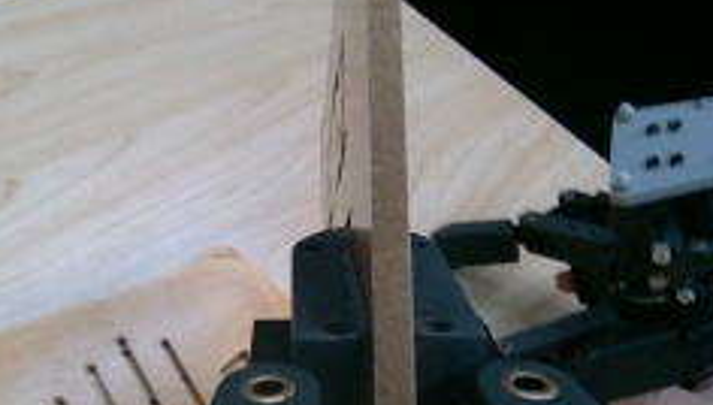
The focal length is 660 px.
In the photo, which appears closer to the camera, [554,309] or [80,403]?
[80,403]

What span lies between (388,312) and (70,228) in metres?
0.24

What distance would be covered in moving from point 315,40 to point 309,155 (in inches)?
4.43

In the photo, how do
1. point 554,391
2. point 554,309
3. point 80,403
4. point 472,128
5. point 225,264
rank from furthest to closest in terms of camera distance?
1. point 472,128
2. point 554,309
3. point 225,264
4. point 80,403
5. point 554,391

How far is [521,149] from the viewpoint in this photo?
1.462ft

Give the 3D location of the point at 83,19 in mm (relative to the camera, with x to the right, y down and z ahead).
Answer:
(-158, -106, 373)

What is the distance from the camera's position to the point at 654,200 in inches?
9.34

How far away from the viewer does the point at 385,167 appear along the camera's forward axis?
8.2cm

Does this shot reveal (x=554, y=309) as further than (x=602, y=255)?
Yes

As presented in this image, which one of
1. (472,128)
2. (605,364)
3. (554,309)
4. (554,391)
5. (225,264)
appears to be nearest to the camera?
(554,391)

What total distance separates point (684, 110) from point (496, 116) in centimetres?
21.6

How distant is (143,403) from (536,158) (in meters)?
0.31

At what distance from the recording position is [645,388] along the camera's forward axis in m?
0.25

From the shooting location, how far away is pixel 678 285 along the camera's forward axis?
24.4 cm

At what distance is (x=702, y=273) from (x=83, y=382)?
0.735 feet

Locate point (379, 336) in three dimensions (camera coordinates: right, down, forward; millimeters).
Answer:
(2, 16, 75)

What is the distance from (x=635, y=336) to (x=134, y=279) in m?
0.20

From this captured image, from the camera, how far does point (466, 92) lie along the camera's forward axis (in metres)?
0.47

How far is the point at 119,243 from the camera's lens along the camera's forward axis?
0.922 ft

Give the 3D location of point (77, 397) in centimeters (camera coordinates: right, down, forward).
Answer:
(-10.0, 7.0, 22.3)

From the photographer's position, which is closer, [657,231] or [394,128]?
[394,128]

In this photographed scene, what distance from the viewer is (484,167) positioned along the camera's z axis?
417 millimetres

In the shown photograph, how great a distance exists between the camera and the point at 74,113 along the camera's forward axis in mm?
322
